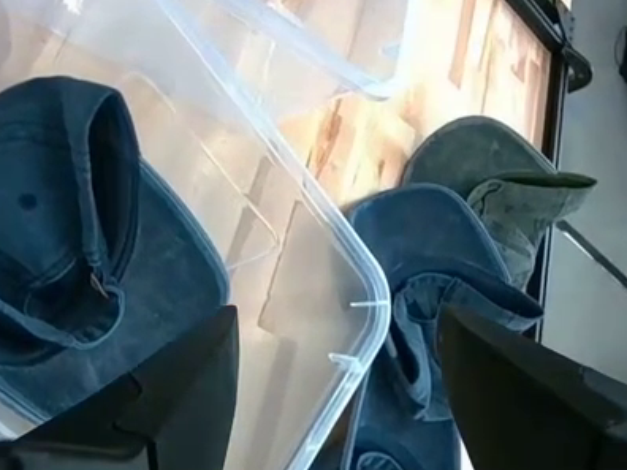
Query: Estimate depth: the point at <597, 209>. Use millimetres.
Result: It's roughly 2906 millimetres from the lens.
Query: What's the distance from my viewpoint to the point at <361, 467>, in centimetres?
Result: Roughly 43.6 centimetres.
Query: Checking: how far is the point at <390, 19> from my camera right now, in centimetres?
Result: About 36.8 centimetres.
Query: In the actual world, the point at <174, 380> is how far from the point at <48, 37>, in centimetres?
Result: I get 35.3 centimetres.
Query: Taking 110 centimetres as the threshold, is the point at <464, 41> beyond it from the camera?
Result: no
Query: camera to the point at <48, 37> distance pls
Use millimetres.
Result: Around 344 millimetres.
